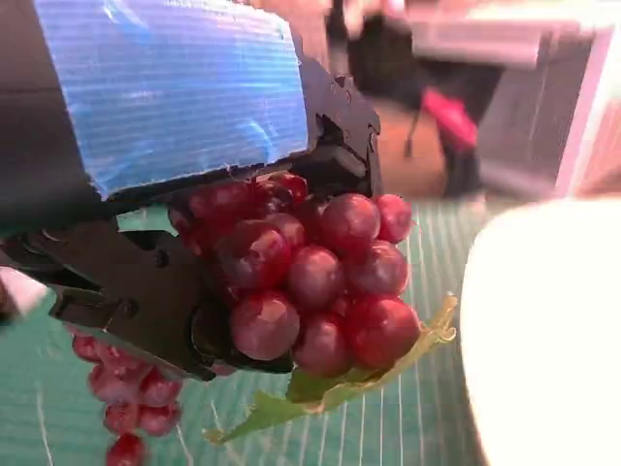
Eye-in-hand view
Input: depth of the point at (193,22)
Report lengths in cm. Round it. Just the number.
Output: 6
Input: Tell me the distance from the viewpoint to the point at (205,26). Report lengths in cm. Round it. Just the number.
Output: 6
